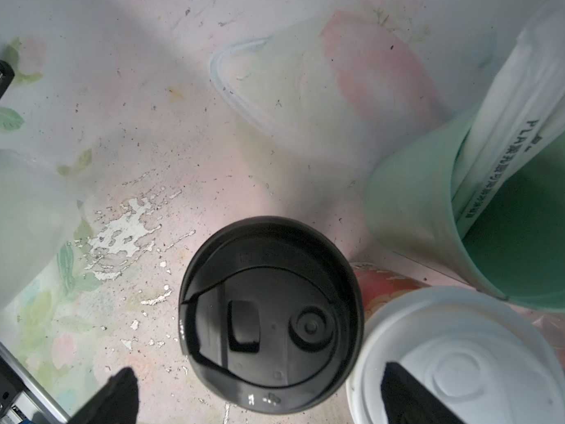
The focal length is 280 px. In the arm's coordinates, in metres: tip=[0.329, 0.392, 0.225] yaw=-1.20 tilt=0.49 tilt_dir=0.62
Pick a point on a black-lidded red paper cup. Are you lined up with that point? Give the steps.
Black-lidded red paper cup: at (270, 313)
Where the gripper would land: (261, 346)
Offset right in the image ≈ 0.003 m
Offset up in the image ≈ 0.014 m
Image right, in the arm's axes = (cos(yaw), sin(yaw)) = (cos(-1.20), sin(-1.20)) = (0.362, -0.932)
Image up, in the arm's axes = (-sin(yaw), cos(yaw)) = (0.932, 0.362)
Move = offset right × image right + offset up × image up = 0.003 × (0.362, -0.932) + 0.014 × (0.932, 0.362) = (0.014, 0.002) m
Target = tip + move = (0.329, 0.392) + (0.014, 0.002) = (0.343, 0.394) m
Distance to move = √(0.014² + 0.002²) = 0.014 m
Lined up (within 0.02 m)? 0.014 < 0.02, so yes
